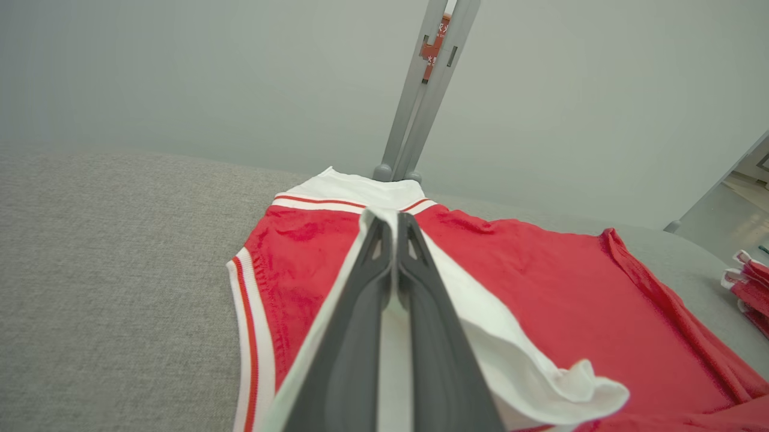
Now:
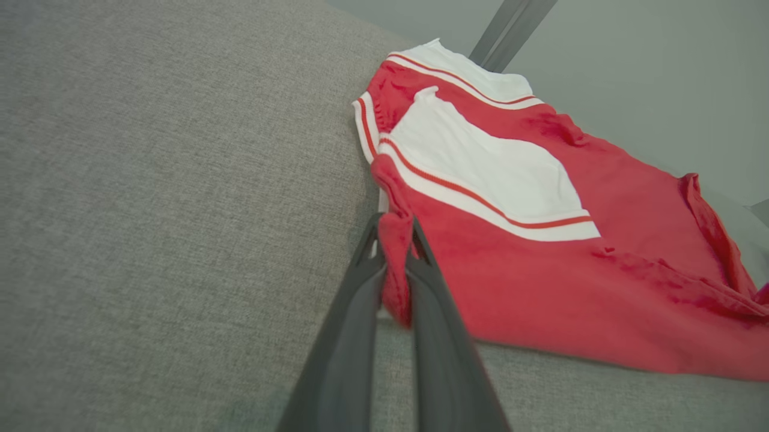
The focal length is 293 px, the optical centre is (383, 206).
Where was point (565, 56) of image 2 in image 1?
[463, 143]
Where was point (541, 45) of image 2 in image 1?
[439, 139]
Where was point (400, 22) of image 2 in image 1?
[308, 146]
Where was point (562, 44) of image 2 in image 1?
[456, 134]
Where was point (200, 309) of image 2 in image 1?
out of view
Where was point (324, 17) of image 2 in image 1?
[195, 184]
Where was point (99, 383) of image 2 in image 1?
out of view
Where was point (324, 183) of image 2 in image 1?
[162, 416]
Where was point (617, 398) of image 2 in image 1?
out of view
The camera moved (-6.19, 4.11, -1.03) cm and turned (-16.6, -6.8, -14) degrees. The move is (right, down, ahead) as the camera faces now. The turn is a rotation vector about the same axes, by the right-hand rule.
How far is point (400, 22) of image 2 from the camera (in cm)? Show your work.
Match in image 1: (308, 146)
Lens distortion: small
With the camera's turn undone = (308, 146) rotated by (16.6, 6.8, 14) degrees = (367, 38)
Shift in x = 367 - 400 = -33 px
Pixels from centre = 367 - 383 = -16 px
Depth = (focal length * move right - pixels from centre * move ahead) / shift = (293 * (-6.19) - (-16) * (-1.03)) / (-33) = (-1813.67 - 16.48) / (-33) = -1830.15 / (-33) = 55.5 cm
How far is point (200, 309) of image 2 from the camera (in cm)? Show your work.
Match in image 1: out of view, so can't triangulate
Depth ≈ 11.4 cm
